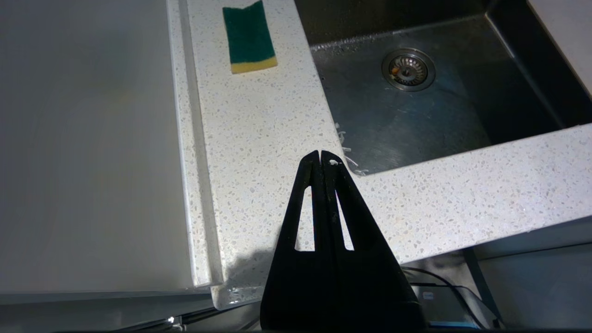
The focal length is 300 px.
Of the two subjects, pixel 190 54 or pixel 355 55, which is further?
pixel 355 55

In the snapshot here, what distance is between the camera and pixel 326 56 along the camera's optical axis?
67.9cm

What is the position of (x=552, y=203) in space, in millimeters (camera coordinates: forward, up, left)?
(323, -36, -277)

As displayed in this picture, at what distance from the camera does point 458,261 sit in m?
1.054

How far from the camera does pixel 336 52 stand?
2.238ft

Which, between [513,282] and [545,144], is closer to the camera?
[545,144]

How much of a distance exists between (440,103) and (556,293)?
1.840 feet

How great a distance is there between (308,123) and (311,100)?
33 mm

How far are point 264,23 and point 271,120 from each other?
15.2 cm

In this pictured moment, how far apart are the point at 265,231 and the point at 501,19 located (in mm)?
731

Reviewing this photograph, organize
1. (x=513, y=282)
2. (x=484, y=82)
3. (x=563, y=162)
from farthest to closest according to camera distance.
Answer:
(x=513, y=282), (x=484, y=82), (x=563, y=162)

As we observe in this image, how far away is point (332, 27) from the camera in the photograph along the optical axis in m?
0.644

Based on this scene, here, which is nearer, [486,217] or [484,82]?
[486,217]

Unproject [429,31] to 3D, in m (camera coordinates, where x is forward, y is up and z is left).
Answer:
(0.705, 0.329, -0.311)

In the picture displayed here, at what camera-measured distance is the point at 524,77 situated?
644 mm

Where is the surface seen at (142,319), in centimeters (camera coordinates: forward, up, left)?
(24.4, -12.3, 12.9)

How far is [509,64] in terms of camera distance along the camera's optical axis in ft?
2.164

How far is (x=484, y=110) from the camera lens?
626 mm

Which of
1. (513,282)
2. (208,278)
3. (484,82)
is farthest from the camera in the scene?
(513,282)

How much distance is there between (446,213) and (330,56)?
1.571ft

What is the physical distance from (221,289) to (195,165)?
0.127 m

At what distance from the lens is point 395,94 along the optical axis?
0.652 m

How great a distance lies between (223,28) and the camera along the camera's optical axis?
41.6 centimetres
